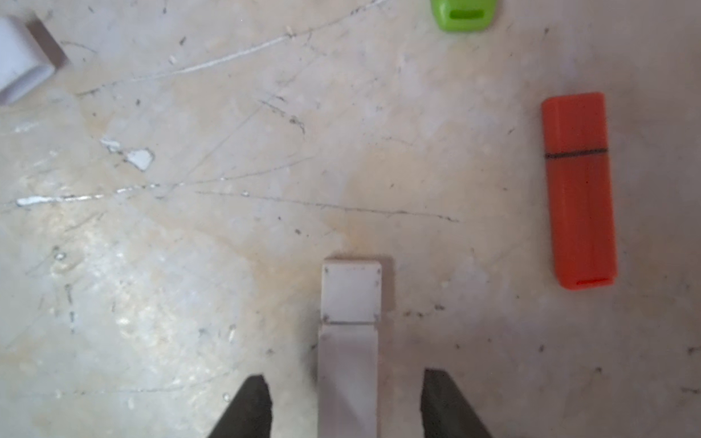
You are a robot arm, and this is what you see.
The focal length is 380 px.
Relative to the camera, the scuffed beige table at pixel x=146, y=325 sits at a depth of 12 centimeters.
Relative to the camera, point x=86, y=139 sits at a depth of 11 centimeters.
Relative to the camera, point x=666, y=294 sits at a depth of 13 centimeters.
